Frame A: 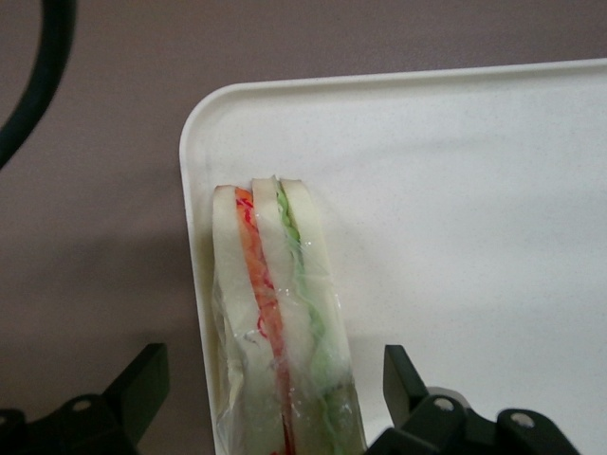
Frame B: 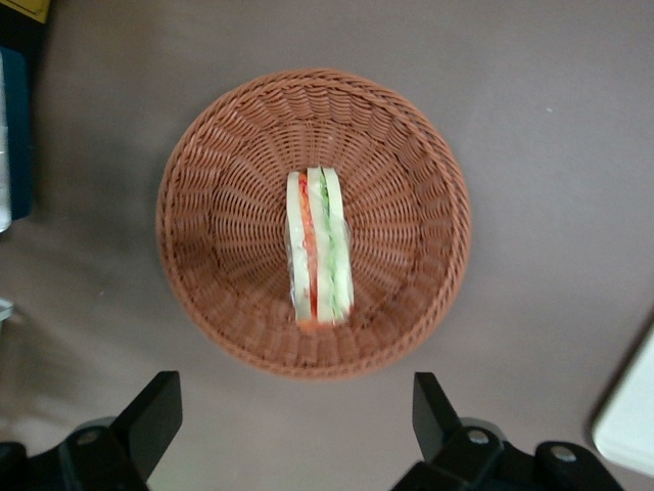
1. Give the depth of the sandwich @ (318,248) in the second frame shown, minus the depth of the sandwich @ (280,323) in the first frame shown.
19.1 cm
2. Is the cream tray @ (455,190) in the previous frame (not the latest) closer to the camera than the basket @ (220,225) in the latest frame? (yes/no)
yes
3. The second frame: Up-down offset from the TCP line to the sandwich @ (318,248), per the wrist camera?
up by 2.5 cm
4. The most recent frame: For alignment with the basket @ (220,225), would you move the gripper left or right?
left
